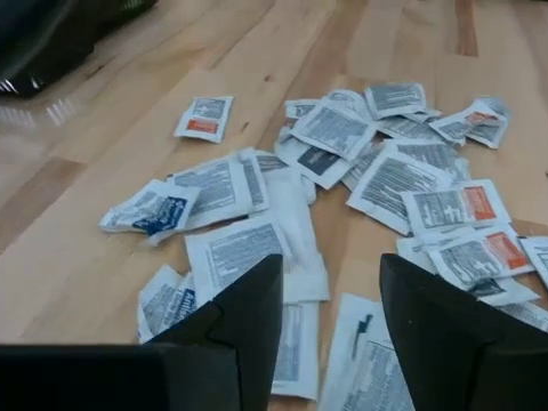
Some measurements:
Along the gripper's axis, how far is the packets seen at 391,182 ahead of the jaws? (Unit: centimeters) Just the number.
12.3
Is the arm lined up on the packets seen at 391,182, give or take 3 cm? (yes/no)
no
